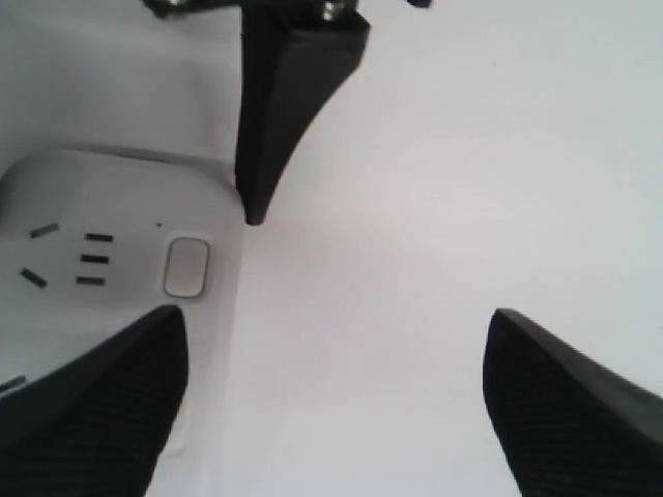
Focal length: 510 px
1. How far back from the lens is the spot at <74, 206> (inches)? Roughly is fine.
6in
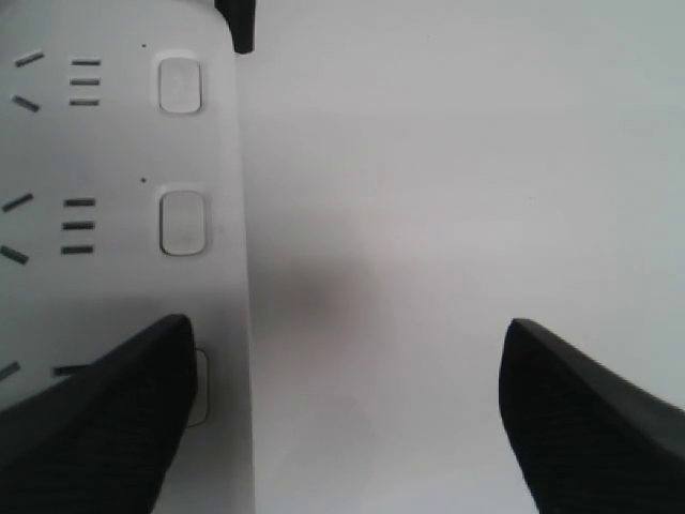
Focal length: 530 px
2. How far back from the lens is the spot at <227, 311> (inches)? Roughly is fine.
5in
